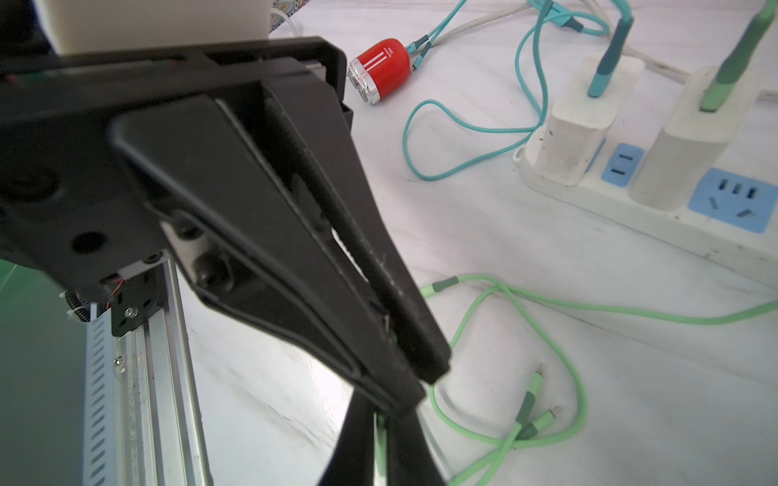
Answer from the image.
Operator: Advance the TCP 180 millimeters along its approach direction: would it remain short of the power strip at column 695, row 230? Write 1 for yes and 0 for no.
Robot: 0
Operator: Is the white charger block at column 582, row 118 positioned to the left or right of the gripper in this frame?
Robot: right
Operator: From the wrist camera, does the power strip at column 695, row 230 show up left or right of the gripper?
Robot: right
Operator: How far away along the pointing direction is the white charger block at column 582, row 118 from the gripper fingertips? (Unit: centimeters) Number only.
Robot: 10.6
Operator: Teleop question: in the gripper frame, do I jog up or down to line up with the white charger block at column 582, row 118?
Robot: up
